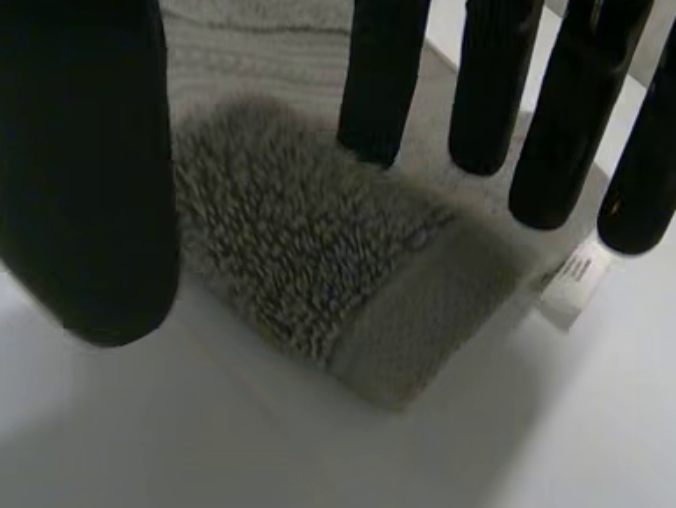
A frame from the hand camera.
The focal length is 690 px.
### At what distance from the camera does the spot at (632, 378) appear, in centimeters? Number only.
28.0

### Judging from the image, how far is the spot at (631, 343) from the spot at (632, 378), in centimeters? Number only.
2.4

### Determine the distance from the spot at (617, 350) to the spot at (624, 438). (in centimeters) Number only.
4.9

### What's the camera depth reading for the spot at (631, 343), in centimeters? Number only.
29.9

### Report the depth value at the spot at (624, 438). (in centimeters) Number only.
25.3

